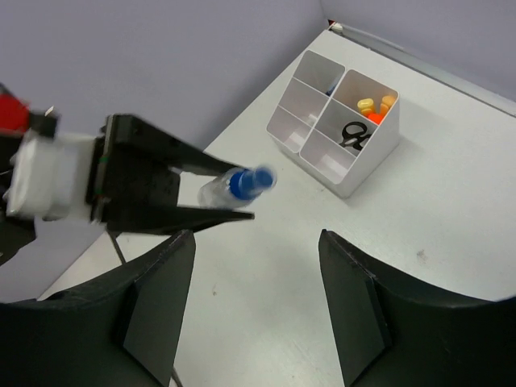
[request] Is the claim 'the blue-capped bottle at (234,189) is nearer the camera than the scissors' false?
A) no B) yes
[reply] A
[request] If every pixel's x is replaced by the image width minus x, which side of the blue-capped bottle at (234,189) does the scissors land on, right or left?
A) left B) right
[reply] A
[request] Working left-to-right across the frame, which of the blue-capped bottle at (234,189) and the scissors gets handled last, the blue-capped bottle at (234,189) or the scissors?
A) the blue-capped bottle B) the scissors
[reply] B
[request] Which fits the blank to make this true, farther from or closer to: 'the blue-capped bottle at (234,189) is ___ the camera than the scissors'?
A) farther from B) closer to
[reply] B
